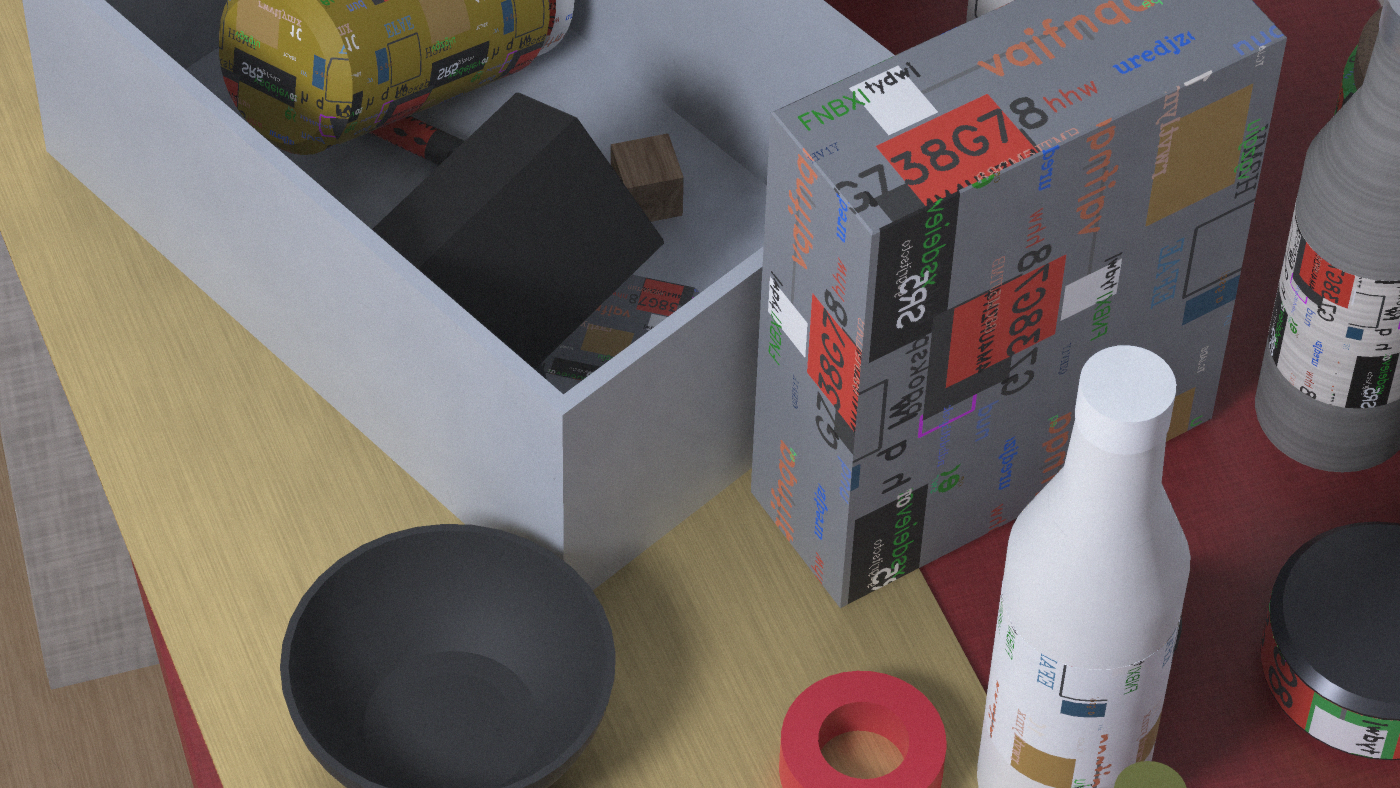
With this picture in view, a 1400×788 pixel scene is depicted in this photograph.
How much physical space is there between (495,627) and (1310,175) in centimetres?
33.1

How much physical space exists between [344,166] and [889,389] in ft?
1.01

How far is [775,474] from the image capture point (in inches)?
60.19

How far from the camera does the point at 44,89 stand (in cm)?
161.7

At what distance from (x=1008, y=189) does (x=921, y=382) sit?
0.09 metres

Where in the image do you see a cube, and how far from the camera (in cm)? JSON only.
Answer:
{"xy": [651, 175], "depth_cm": 161.8}

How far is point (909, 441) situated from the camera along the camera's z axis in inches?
57.81

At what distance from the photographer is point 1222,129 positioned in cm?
143.3

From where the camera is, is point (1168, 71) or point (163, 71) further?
point (163, 71)

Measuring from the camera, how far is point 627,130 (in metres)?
1.66

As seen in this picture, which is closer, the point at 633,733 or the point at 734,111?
the point at 633,733

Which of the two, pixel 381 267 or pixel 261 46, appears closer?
pixel 381 267

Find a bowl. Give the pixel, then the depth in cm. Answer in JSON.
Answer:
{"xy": [448, 662], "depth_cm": 150.7}

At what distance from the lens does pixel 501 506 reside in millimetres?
1514

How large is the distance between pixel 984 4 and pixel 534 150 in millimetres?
217

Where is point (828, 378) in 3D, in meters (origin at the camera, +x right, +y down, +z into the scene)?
(0.044, -0.005, 1.443)

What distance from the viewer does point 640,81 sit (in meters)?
1.68

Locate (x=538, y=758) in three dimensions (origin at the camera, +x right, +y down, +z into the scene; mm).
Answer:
(-57, 128, 1478)

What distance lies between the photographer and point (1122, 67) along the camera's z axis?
4.601 ft
